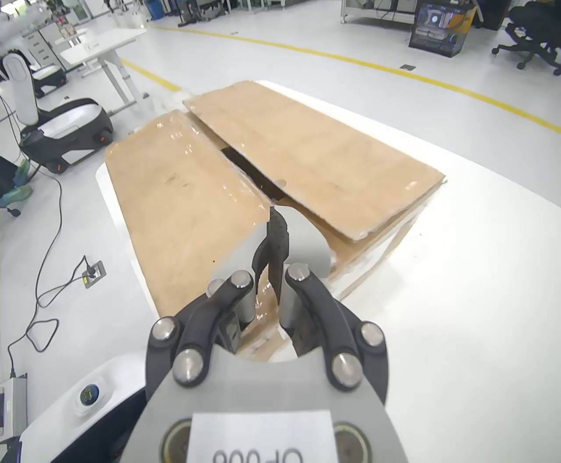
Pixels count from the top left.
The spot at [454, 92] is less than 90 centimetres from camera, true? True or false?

False.

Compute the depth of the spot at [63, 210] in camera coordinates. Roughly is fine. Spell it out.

One hundred forty centimetres.

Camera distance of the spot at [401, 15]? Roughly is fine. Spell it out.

Two hundred fourteen centimetres.

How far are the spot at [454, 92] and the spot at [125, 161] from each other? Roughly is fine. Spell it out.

Two hundred twenty-five centimetres.

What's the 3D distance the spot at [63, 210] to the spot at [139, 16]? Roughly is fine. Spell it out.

Five hundred seventy-eight centimetres.

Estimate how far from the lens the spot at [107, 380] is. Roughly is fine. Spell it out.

Fifty centimetres.

